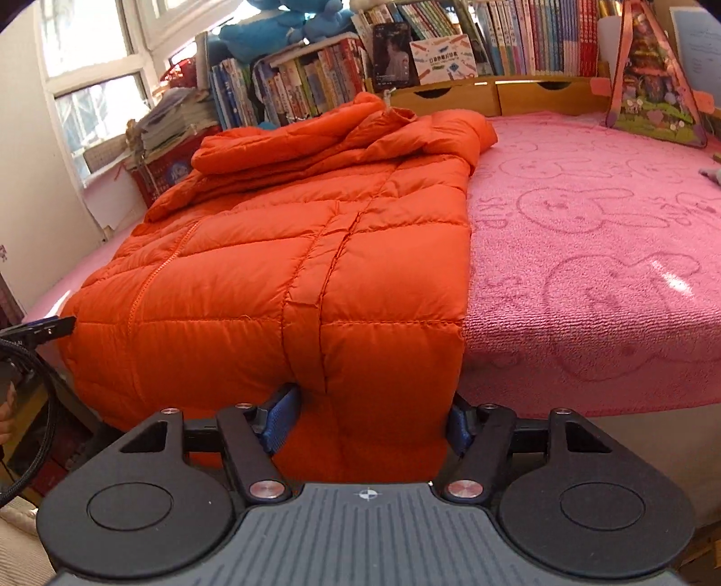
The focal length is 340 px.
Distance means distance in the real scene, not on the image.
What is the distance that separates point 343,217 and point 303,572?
183 millimetres

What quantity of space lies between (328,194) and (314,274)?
0.111 metres

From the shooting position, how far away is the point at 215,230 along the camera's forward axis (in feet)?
0.765

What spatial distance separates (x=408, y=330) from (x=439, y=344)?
0.013 metres

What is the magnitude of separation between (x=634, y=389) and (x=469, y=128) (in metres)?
0.270

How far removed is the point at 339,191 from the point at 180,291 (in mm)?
130

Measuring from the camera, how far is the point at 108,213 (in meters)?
0.708

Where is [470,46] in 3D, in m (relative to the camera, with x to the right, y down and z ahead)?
(0.189, -0.492, 0.463)

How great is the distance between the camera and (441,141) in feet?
0.834

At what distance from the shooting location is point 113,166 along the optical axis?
678mm

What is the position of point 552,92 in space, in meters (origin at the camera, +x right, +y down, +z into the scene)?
(0.342, -0.407, 0.459)

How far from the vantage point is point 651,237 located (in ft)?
0.469

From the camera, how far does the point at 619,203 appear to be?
180mm

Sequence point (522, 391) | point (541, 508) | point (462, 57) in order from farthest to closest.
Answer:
point (462, 57) > point (522, 391) > point (541, 508)

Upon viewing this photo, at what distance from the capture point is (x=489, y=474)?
2.39 inches

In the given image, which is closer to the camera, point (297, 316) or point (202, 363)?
point (297, 316)

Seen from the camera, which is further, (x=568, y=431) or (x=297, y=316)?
(x=297, y=316)

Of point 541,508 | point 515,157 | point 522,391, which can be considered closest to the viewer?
point 541,508

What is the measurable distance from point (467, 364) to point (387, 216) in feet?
0.299

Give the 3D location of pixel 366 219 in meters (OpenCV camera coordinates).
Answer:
(-0.001, -0.051, 0.183)

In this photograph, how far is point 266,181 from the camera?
12.49 inches

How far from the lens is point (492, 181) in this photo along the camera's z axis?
0.255m

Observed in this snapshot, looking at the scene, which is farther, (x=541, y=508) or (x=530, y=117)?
(x=530, y=117)
